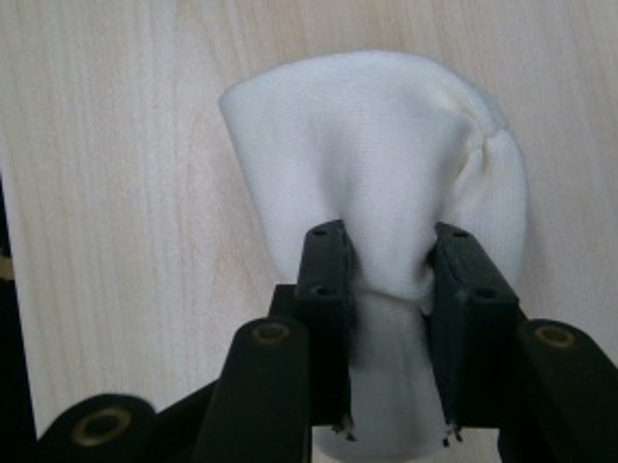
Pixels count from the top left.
> Pixel (446, 117) and pixel (250, 214): which is further from the camera?
Pixel (250, 214).
> What is the distance between the camera and pixel (541, 214)? No need to be exact.
137 mm.
> Estimate how far from the lens pixel (576, 235) is. No need to be exact.
135 mm.
